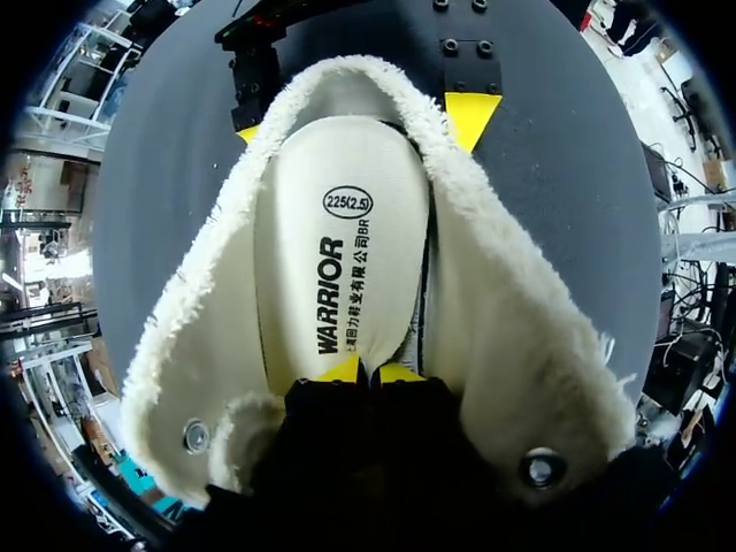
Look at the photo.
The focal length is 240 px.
In camera coordinates, the spot at 445,353 has a depth of 7.9 centimetres.
In camera coordinates, the spot at 518,123 has a depth of 9.1 centimetres.
In camera coordinates, the spot at 382,317 has a depth of 9.1 centimetres.
In camera coordinates, the spot at 556,213 has a depth of 9.3 centimetres.
